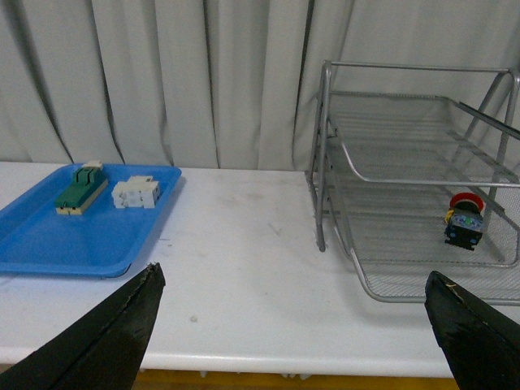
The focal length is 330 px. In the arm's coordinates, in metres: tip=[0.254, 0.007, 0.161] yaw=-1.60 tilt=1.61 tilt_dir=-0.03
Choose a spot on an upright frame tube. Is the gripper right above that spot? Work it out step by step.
Upright frame tube: pixel (322, 145)
Where the gripper would land: below the picture
Error right in the picture ≈ 0.092 m
Error up in the picture ≈ 0.409 m
Picture right, in the arm's axes = (cos(yaw), sin(yaw)) = (cos(-1.60), sin(-1.60)) = (-0.029, -1.000)
Picture up, in the arm's axes = (-sin(yaw), cos(yaw)) = (1.000, -0.029)
Move = error right × picture right + error up × picture up = 0.092 × (-0.029, -1.000) + 0.409 × (1.000, -0.029) = (0.406, -0.104) m
Goal = tip + move = (0.254, 0.007) + (0.406, -0.104) = (0.660, -0.097) m
Length of the move = √(0.406² + (-0.104)²) = 0.419 m
Lined up (within 0.02 m)? 0.419 ≥ 0.02, so no
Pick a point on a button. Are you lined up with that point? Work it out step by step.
Button: pixel (466, 222)
Where the gripper would land: below the picture
Error right in the picture ≈ 0.246 m
Error up in the picture ≈ 0.250 m
Picture right, in the arm's axes = (cos(yaw), sin(yaw)) = (cos(-1.60), sin(-1.60)) = (-0.029, -1.000)
Picture up, in the arm's axes = (-sin(yaw), cos(yaw)) = (1.000, -0.029)
Move = error right × picture right + error up × picture up = 0.246 × (-0.029, -1.000) + 0.250 × (1.000, -0.029) = (0.243, -0.253) m
Goal = tip + move = (0.254, 0.007) + (0.243, -0.253) = (0.497, -0.246) m
Length of the move = √(0.243² + (-0.253)²) = 0.351 m
Lined up (within 0.02 m)? 0.351 ≥ 0.02, so no
